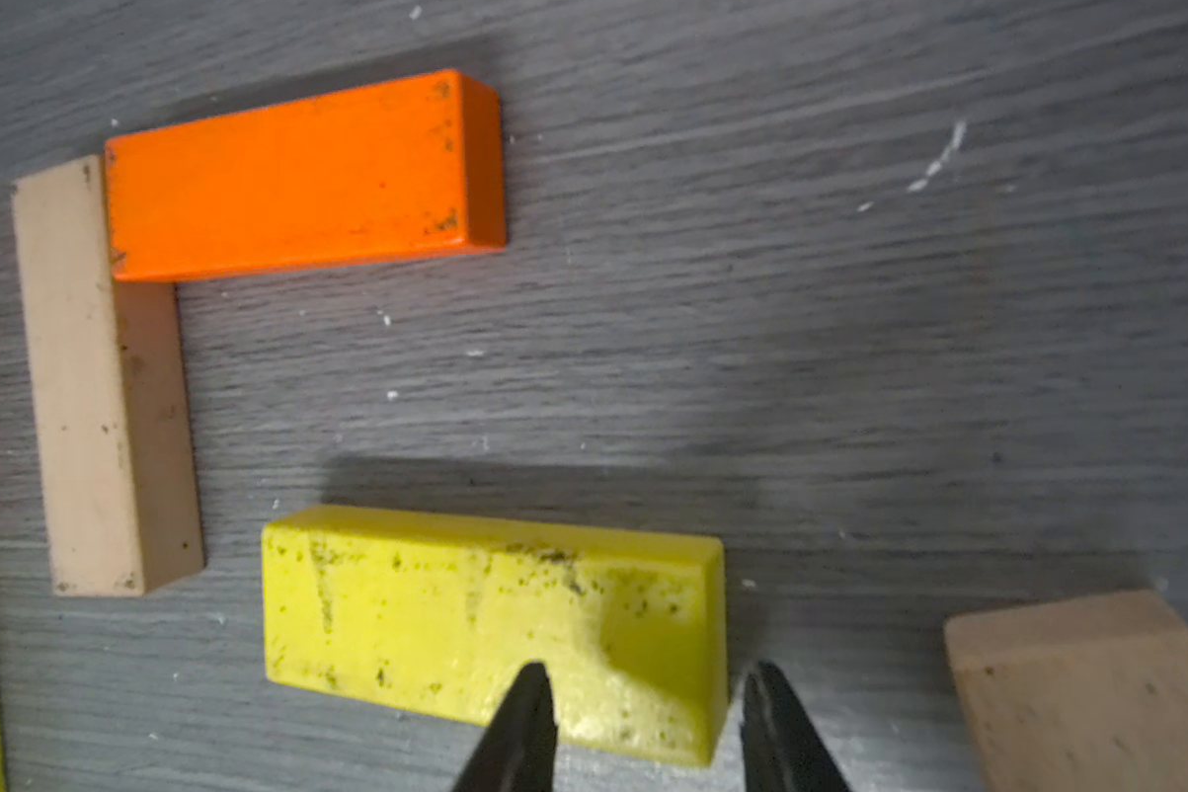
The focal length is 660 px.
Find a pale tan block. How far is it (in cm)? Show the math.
Location: (95, 373)
Endpoints: (32, 385), (183, 369)
Span in the image = sqrt((183 - 32)**2 + (385 - 369)**2) = 152 px
True span ~ 3.3 cm
Depth = focal length * true span / span in the image = 660 * 3.3 / 152 = 14.3 cm
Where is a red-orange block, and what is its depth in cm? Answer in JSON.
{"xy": [302, 181], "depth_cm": 12.5}
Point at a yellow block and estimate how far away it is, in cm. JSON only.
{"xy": [465, 619], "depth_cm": 11.2}
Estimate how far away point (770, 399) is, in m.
0.111
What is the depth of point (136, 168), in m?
0.140
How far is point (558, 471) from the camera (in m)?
0.125
